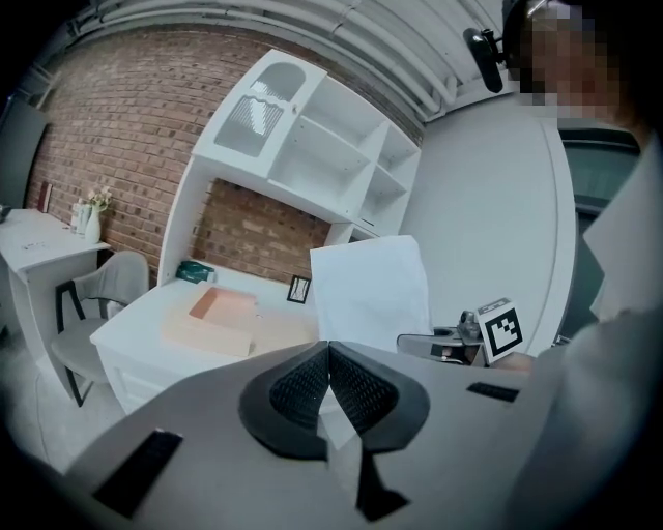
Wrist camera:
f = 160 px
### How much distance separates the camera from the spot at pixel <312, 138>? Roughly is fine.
Maybe 0.62 m.

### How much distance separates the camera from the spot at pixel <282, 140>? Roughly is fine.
Maybe 0.48 m.

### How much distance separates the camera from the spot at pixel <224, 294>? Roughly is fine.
Maybe 0.57 m.

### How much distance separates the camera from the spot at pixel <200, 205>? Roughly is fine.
Maybe 0.60 m.

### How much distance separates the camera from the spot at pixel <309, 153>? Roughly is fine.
Maybe 0.76 m.

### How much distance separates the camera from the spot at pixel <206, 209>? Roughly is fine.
Maybe 0.68 m.

